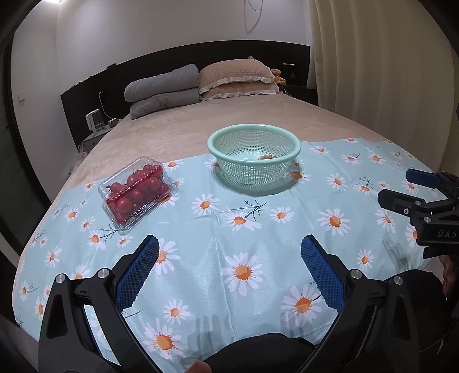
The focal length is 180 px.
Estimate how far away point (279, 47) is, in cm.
147.7
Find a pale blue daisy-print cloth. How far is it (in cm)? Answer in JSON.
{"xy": [230, 276], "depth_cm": 22.0}
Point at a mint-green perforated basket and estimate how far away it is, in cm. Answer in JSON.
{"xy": [238, 145], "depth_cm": 48.1}
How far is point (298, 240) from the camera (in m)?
0.255
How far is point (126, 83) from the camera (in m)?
1.382
